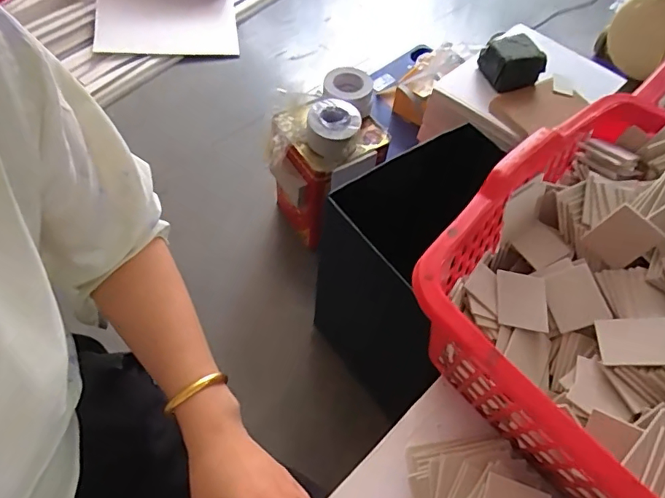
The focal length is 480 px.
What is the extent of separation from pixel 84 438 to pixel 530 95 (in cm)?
128.7

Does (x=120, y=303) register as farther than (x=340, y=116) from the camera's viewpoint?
No

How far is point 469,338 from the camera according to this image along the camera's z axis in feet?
1.11

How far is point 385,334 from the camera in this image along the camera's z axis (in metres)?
1.21

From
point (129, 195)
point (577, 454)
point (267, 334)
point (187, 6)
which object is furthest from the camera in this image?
point (187, 6)

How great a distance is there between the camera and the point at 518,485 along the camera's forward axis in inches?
15.65

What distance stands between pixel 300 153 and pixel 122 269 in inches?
32.37

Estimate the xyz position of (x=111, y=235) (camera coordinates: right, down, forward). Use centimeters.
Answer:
(-17.7, -1.1, 38.6)

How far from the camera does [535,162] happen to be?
1.524 feet

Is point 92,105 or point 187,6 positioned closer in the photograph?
point 92,105

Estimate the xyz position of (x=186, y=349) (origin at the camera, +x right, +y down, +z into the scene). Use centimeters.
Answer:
(-13.1, 9.0, 43.2)

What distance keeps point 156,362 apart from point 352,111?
0.91 metres

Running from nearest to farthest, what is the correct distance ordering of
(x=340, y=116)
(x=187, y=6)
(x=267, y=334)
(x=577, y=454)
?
(x=577, y=454) < (x=340, y=116) < (x=267, y=334) < (x=187, y=6)

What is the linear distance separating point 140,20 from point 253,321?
153.5cm

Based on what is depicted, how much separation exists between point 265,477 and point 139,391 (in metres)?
0.19

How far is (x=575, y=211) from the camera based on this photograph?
0.47 metres

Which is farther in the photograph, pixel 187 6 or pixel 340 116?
pixel 187 6

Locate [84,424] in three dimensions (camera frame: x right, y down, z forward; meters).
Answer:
(-0.226, 0.160, 0.441)

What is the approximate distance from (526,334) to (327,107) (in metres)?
0.90

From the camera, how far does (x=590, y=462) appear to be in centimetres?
31.3

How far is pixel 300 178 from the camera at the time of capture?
1.26 metres

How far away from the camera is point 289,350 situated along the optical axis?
1347 mm

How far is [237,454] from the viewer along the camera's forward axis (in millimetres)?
393
